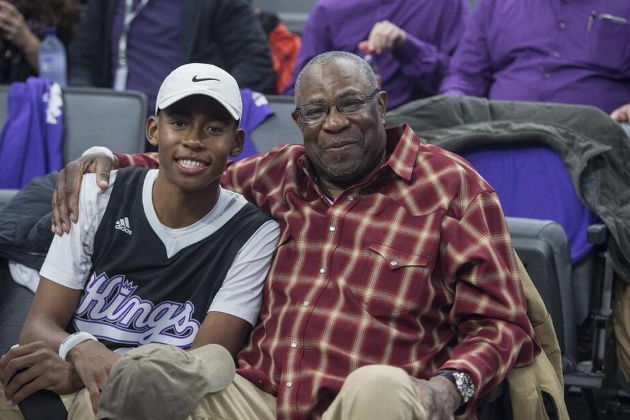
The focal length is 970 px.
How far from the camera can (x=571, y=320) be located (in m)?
3.09

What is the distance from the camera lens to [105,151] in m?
2.83

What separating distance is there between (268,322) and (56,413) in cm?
58

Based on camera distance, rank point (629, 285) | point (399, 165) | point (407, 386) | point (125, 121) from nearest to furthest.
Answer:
1. point (407, 386)
2. point (399, 165)
3. point (629, 285)
4. point (125, 121)

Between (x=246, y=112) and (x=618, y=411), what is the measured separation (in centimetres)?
188

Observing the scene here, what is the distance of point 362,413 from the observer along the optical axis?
6.49 feet

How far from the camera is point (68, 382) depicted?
7.72 ft

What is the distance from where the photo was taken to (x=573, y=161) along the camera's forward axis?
3299 mm

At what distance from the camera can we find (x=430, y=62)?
439 cm

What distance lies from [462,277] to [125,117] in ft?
7.02

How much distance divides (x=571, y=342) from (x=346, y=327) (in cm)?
96

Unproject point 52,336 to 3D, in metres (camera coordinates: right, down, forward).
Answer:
(-0.66, 0.32, 2.44)

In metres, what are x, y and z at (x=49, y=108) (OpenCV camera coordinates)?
(-1.10, -0.42, 4.00)

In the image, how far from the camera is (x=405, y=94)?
4.46 meters

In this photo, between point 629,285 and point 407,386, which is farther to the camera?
point 629,285

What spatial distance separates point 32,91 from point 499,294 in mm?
2387

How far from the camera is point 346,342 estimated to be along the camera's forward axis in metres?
2.43

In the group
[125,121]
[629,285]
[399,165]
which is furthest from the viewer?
[125,121]

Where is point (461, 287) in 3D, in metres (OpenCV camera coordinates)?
(0.37, 0.19, 2.42)

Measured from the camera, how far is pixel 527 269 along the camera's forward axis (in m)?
2.85

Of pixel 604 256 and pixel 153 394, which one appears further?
pixel 604 256

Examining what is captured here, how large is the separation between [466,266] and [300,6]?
4.68 metres

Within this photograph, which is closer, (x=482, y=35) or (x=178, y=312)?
(x=178, y=312)
